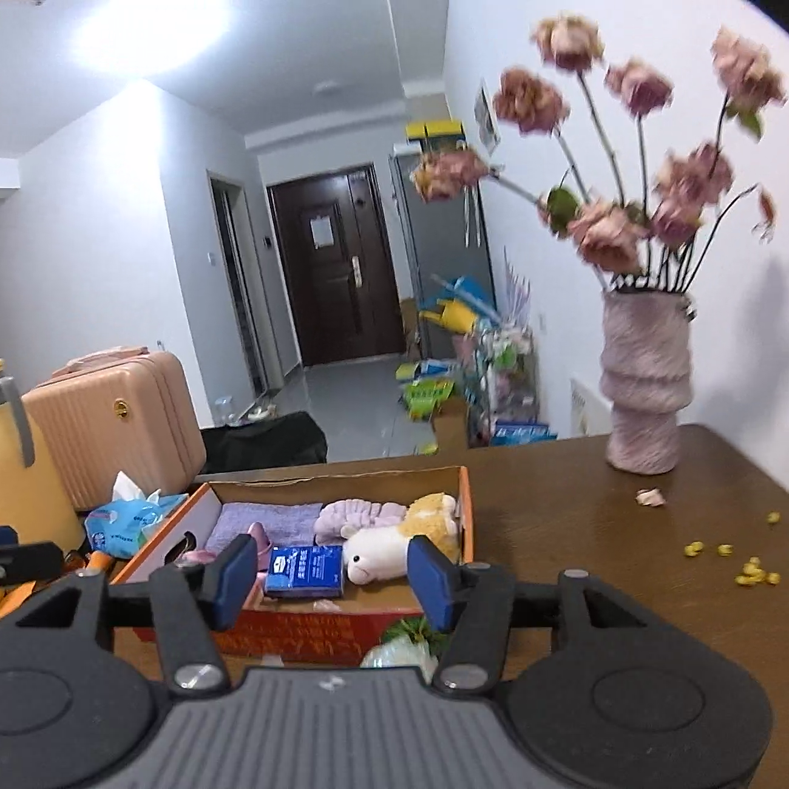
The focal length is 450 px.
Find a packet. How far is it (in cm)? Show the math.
Pixel: (305, 567)
Edges: (267, 572), (343, 572)
Apparent span = 343 - 267 = 76 px
Actual span ≈ 7.5 cm
Distance from the camera = focal length * actual span / apparent span = 450 * 7.5 / 76 = 44.4 cm
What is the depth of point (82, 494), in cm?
66.9
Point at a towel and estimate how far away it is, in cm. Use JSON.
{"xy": [265, 522], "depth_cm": 51.1}
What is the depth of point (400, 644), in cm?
28.9
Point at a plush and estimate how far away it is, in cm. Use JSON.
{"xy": [394, 539], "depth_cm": 41.9}
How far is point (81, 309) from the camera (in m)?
2.801
